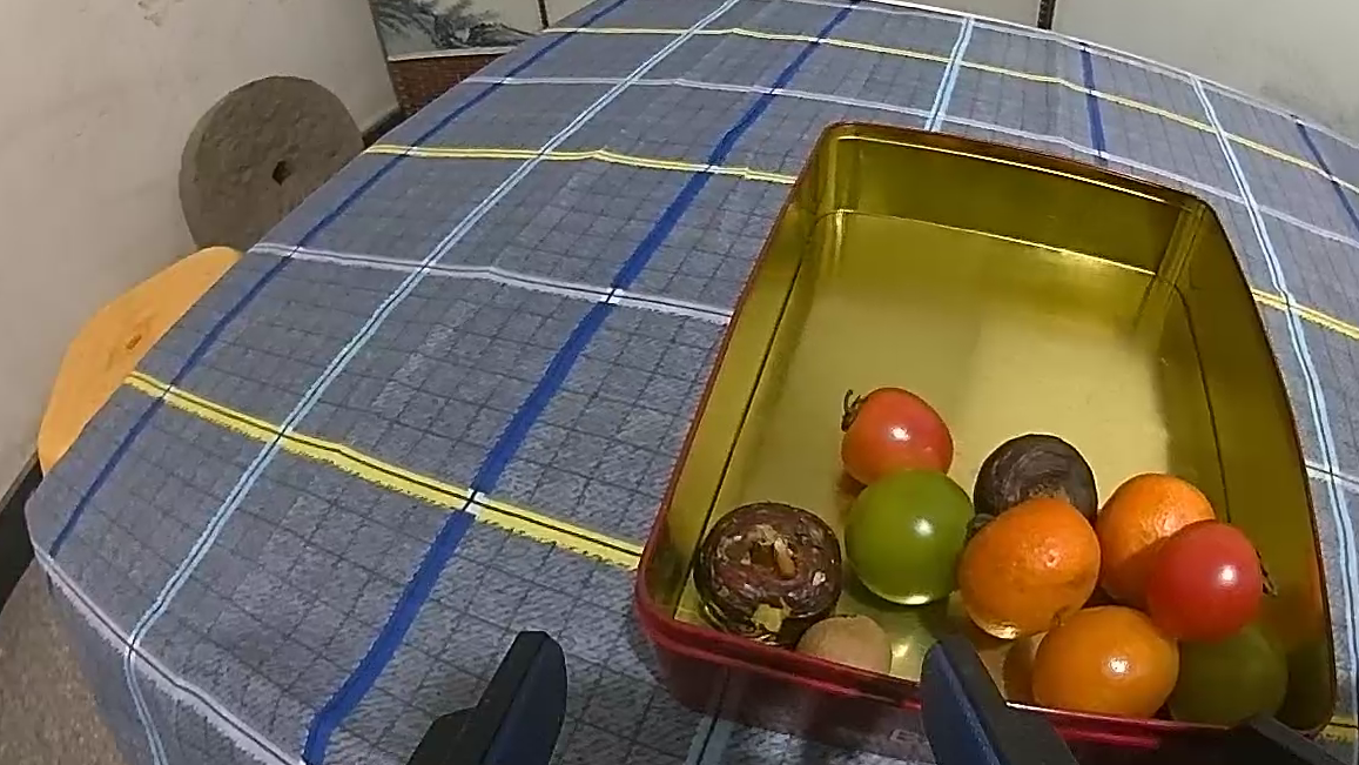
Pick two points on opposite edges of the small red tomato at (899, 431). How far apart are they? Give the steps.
Physical size ~ 3.2 cm
Endpoints: (842, 440), (946, 425)
Size in pixels = sqrt((946 - 842)**2 + (440 - 425)**2) = 105 px
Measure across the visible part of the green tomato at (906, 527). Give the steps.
Physical size ~ 3.6 cm
Endpoints: (887, 601), (922, 470)
Size in pixels = sqrt((922 - 887)**2 + (601 - 470)**2) = 136 px
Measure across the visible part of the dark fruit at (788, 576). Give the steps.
Physical size ~ 3.9 cm
Endpoints: (697, 549), (840, 592)
Size in pixels = sqrt((840 - 697)**2 + (592 - 549)**2) = 149 px
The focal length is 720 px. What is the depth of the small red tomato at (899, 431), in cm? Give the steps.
Depth = focal length * physical size / size in pixels = 720 * 3.2 / 105 = 21.9 cm
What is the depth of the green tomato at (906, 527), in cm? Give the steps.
Depth = focal length * physical size / size in pixels = 720 * 3.6 / 136 = 19.1 cm
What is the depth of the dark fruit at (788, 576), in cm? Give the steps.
Depth = focal length * physical size / size in pixels = 720 * 3.9 / 149 = 18.8 cm
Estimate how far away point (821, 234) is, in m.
0.30
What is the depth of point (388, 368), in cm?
27.0
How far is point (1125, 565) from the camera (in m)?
0.17
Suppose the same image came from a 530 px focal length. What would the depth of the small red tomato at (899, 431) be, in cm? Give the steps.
Depth = focal length * physical size / size in pixels = 530 * 3.2 / 105 = 16.2 cm
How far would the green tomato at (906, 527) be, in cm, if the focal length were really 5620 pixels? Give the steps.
Depth = focal length * physical size / size in pixels = 5620 * 3.6 / 136 = 148.8 cm
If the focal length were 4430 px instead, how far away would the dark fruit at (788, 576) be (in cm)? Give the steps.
Depth = focal length * physical size / size in pixels = 4430 * 3.9 / 149 = 116.0 cm
